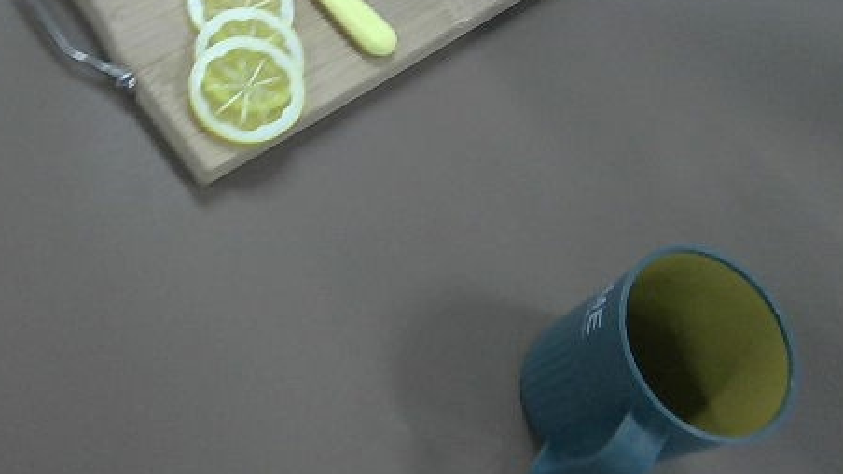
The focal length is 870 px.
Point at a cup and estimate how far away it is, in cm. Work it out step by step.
Pixel: (674, 362)
Edges: (525, 414), (780, 317)
Apparent span = sqrt((780 - 525)^2 + (414 - 317)^2) = 273 px
Physical span ≈ 12.1 cm
Depth = focal length * physical span / apparent span = 870 * 12.1 / 273 = 38.6 cm
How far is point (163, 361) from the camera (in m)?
0.385
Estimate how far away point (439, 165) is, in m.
0.473
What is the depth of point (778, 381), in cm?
36.0
